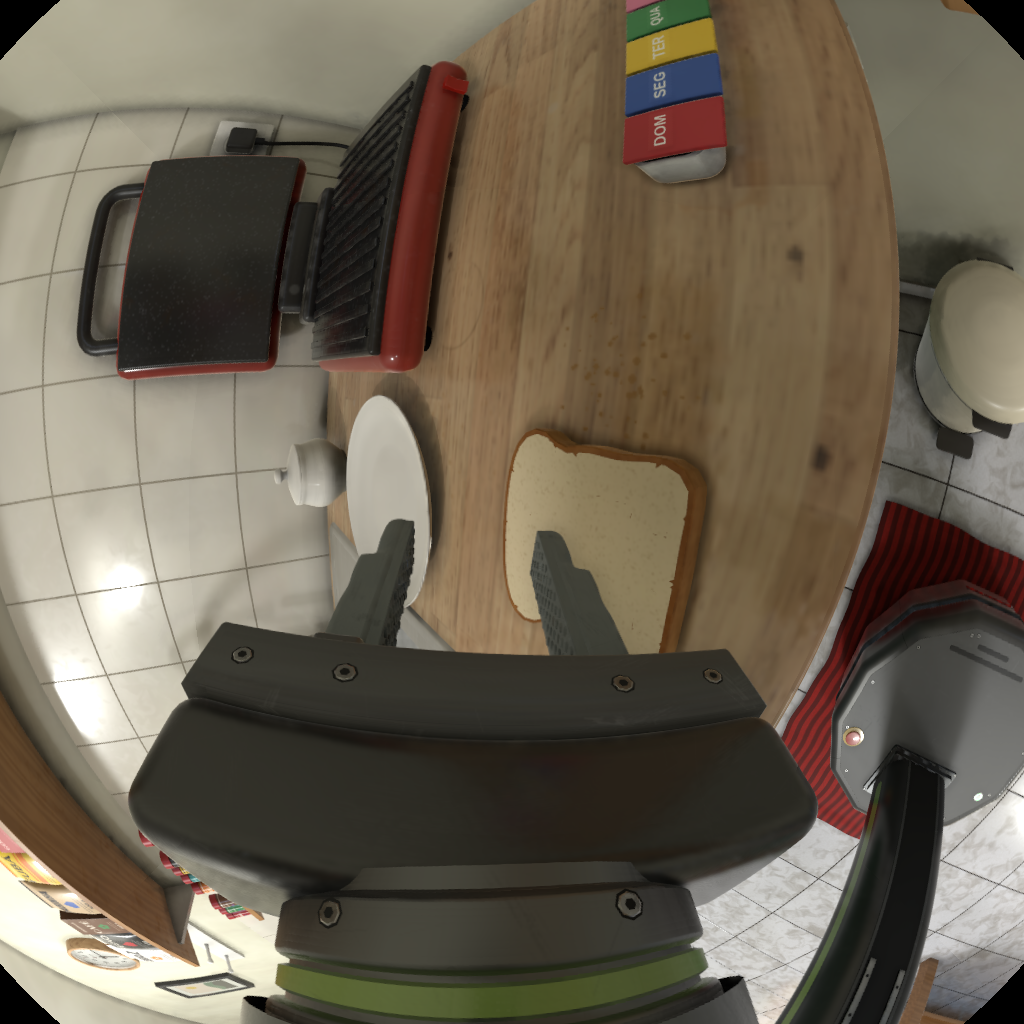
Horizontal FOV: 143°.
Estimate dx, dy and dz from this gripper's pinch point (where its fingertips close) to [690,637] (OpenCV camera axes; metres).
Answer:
(0.095, 0.042, 0.005)

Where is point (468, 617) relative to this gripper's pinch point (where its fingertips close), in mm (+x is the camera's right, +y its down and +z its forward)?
(-18, 67, 146)

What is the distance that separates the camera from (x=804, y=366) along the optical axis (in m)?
0.116

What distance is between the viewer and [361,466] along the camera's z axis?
1.394 ft

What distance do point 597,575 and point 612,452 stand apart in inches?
2.28

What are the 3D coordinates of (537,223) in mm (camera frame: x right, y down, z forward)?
(15, -172, 204)

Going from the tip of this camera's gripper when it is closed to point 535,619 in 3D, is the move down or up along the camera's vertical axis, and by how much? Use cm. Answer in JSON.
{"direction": "down", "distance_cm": 4.7}

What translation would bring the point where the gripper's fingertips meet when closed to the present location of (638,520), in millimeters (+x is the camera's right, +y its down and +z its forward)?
(69, -10, 7)

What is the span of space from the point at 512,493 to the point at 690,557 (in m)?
0.108

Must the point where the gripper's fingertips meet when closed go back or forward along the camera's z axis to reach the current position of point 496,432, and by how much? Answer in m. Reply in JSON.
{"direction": "forward", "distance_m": 0.094}

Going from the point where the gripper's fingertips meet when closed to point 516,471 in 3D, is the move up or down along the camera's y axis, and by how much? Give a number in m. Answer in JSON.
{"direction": "up", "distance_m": 0.036}

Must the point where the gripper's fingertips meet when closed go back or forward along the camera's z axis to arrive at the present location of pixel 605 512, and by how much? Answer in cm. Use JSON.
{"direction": "forward", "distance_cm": 2.0}

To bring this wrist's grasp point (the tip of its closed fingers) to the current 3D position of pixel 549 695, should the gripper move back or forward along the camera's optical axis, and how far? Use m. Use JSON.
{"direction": "back", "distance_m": 0.096}

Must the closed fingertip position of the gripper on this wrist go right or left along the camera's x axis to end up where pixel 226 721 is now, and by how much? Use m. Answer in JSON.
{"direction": "left", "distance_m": 0.029}

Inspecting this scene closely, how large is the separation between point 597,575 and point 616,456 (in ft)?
0.186

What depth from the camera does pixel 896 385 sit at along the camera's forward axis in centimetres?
60.2

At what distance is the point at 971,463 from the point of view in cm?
47.8

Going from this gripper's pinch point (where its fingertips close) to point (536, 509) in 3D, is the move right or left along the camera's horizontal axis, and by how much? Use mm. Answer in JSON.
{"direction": "right", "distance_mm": 28}

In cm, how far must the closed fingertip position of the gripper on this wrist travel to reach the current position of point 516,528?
7.2

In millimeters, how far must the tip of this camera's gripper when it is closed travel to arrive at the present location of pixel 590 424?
87
